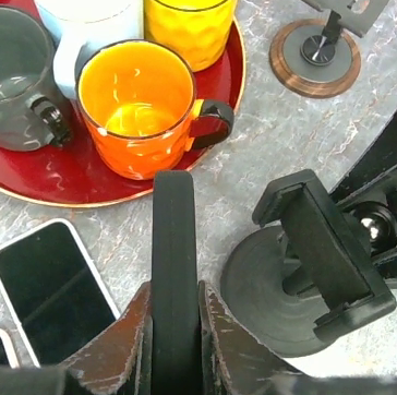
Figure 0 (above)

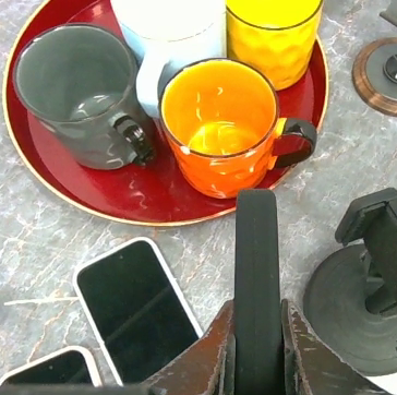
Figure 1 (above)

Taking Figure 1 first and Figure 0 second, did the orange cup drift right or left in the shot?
left
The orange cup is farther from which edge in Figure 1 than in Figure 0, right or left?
left
